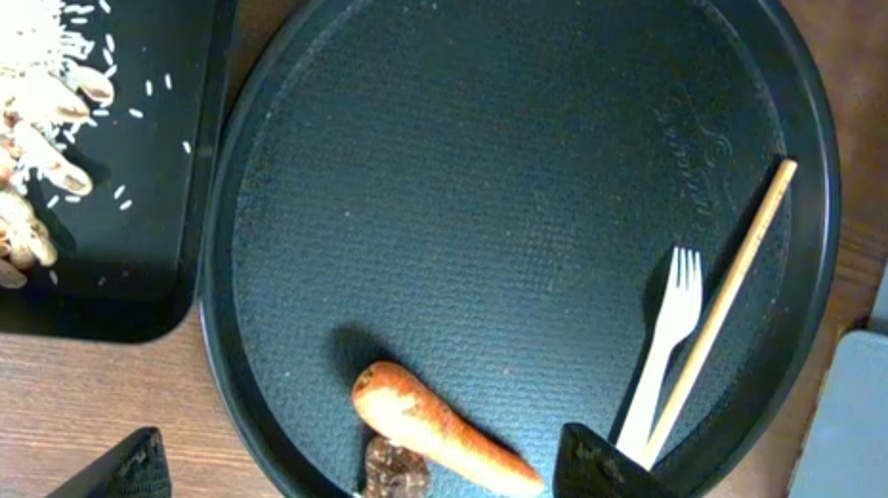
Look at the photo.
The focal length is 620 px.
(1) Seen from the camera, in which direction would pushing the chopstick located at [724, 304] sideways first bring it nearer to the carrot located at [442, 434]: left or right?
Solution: left
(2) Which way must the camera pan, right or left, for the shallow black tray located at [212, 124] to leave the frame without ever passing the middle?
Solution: right
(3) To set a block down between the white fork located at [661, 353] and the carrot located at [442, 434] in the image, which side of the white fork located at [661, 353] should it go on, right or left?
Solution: left
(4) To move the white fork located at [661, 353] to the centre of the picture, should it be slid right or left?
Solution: left
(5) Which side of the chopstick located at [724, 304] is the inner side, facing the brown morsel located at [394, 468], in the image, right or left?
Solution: left
